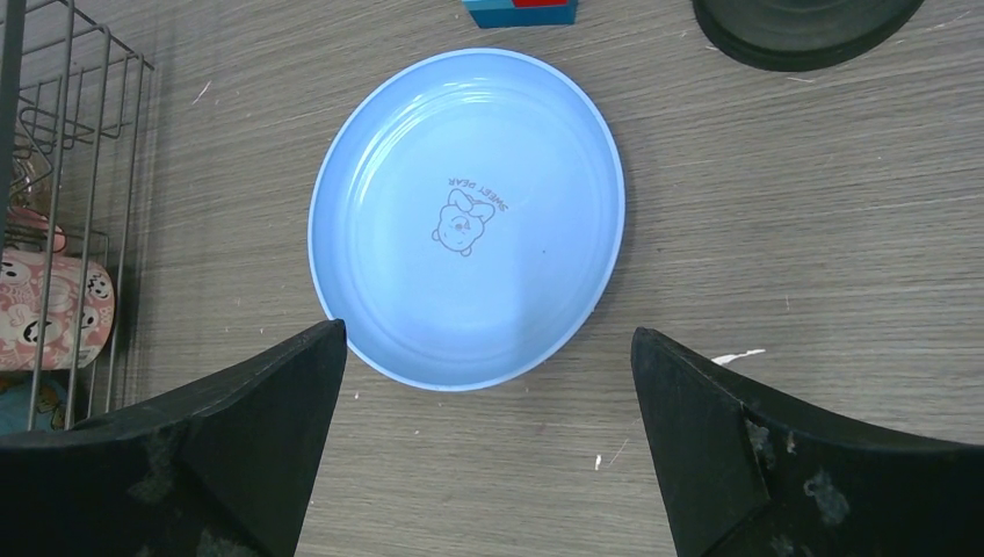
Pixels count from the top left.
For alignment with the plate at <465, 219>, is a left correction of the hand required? Yep
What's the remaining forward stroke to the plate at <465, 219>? 5.6 in
